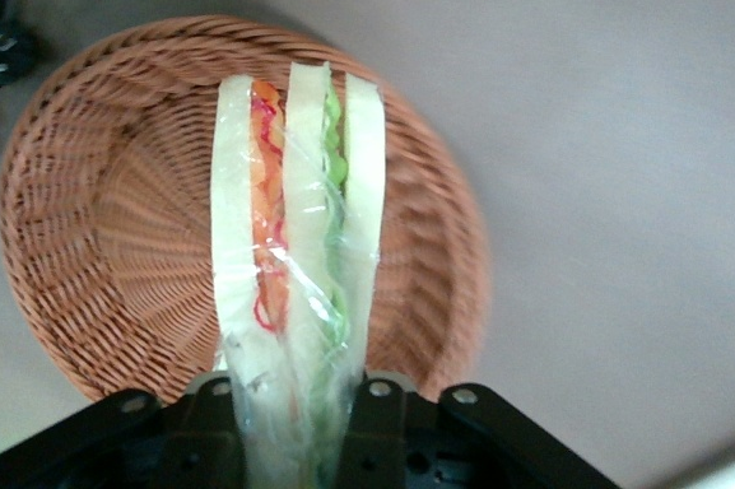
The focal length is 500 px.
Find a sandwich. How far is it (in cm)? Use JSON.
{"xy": [297, 259], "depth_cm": 11.4}
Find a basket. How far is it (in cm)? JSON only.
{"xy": [98, 222], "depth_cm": 33.2}
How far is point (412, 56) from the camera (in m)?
0.279
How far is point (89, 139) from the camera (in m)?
0.297
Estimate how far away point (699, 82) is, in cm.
26.2
